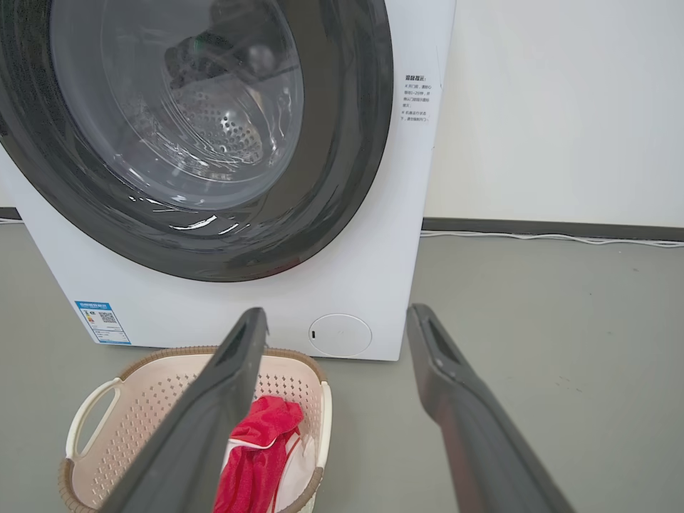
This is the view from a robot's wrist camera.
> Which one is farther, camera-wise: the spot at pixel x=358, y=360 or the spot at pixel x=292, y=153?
the spot at pixel x=358, y=360
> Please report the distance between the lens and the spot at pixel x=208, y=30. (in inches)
17.2 inches
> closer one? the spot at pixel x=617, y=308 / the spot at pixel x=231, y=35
the spot at pixel x=231, y=35
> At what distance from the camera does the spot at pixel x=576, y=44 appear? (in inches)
36.4 inches
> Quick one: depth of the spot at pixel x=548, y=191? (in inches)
45.5 inches
